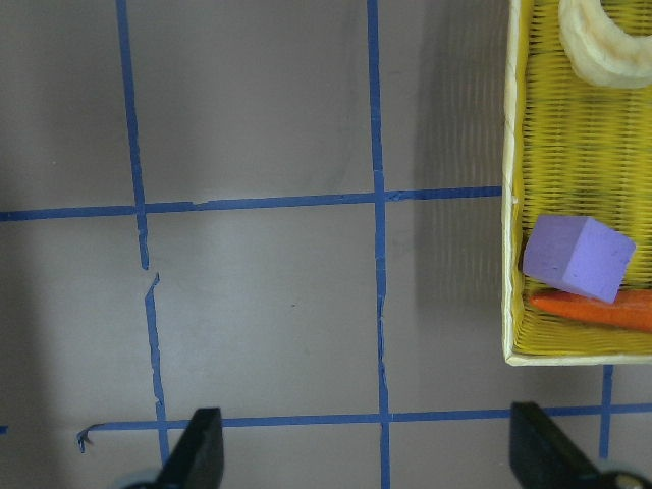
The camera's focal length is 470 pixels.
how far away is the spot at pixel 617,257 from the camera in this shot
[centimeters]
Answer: Around 40.2 cm.
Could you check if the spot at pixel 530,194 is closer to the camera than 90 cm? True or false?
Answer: True.
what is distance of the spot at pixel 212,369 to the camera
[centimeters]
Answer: Around 49.9 cm.
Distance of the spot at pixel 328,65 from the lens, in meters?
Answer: Around 0.452 m.
